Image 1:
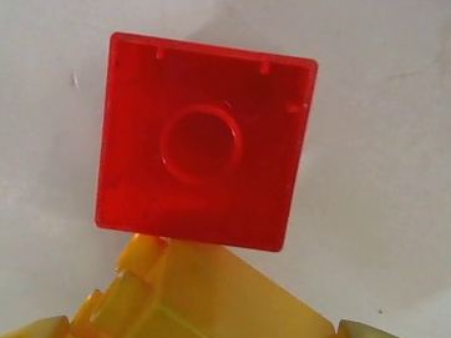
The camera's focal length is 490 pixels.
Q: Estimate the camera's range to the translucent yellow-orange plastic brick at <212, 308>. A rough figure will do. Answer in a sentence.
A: Relative to the camera, the translucent yellow-orange plastic brick at <212, 308> sits at a depth of 3 inches.
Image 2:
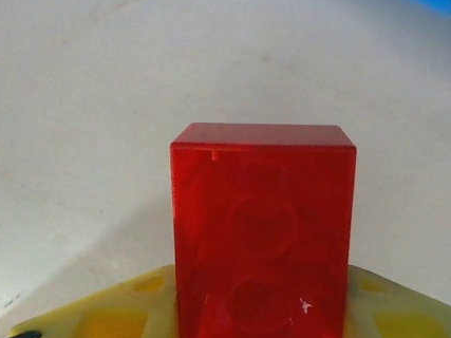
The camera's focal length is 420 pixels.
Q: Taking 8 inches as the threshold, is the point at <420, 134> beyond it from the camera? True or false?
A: False
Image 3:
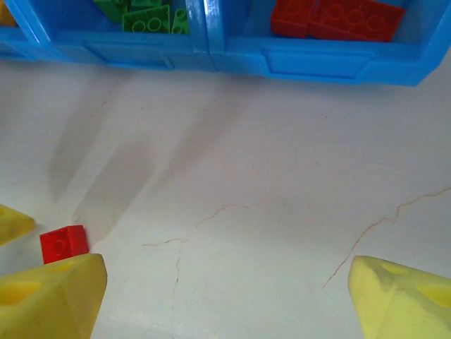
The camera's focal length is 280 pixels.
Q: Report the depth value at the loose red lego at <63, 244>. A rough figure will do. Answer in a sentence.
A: The distance between the lens and the loose red lego at <63, 244> is 10 inches.
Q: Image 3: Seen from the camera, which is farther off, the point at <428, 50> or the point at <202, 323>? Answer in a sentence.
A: Of the point at <428, 50> and the point at <202, 323>, the camera is farther from the point at <202, 323>.
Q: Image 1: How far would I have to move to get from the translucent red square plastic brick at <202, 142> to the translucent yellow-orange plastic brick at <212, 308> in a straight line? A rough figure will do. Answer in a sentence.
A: From the translucent red square plastic brick at <202, 142> to the translucent yellow-orange plastic brick at <212, 308> it is 1 inch.
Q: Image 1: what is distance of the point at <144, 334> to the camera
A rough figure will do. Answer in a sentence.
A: The estimated depth of the point at <144, 334> from the camera is 3 inches.
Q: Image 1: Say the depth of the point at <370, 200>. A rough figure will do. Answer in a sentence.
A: In camera coordinates, the point at <370, 200> has a depth of 4 inches.
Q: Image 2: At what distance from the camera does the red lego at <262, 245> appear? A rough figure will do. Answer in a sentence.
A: Relative to the camera, the red lego at <262, 245> sits at a depth of 3 inches.
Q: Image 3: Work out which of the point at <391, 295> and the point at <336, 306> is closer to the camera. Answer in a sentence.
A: Looking at the point at <391, 295> and the point at <336, 306>, what sits nearer the lens is the point at <391, 295>.
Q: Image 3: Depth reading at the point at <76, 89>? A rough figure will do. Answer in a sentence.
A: Judging by eye, the point at <76, 89> is 11 inches from the camera.
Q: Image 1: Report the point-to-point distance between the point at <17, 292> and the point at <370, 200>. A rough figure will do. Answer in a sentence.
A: The distance of the point at <17, 292> from the point at <370, 200> is about 3 inches.
